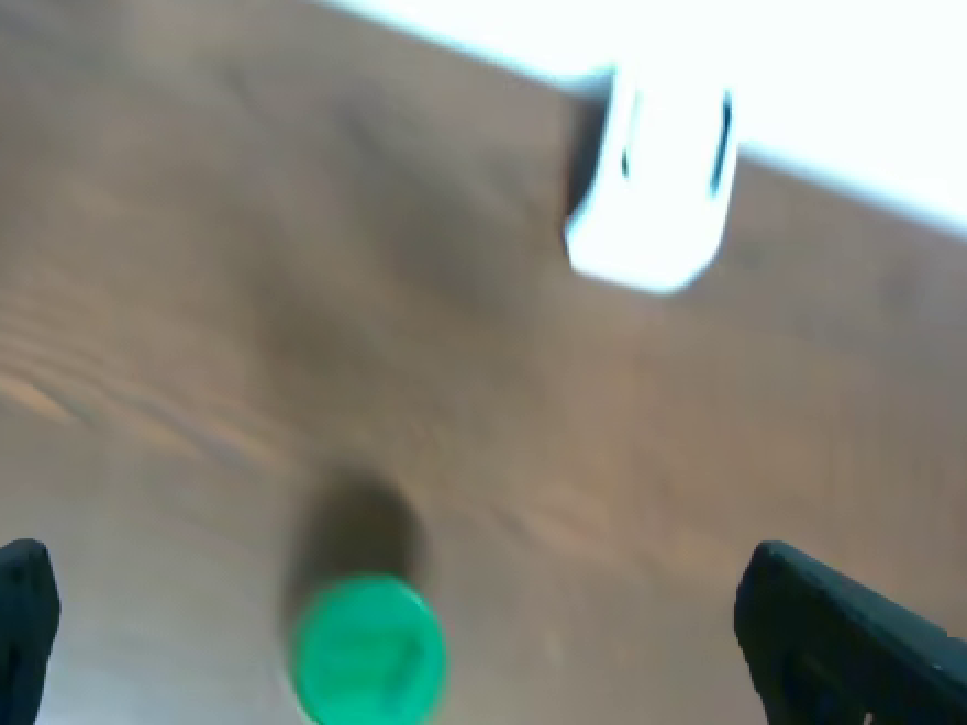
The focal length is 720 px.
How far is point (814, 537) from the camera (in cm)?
46.8
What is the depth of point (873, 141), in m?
0.550
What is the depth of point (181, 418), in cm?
39.6
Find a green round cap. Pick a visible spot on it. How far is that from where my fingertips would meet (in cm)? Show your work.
Where the fingertips would meet: at (382, 583), depth ≈ 9.5 cm
Green round cap: at (368, 651), depth ≈ 30.3 cm
Ahead = object depth − fingertip depth = 30.3 − 9.5 = 20.8 cm
Right of the fingertips ≈ -0.8 cm
Down from the fingertips ≈ 10.3 cm
Straight-line distance = √(ahead² + right² + down²) = √(20.8² + (-0.8)² + 10.3²) = 23.2 cm
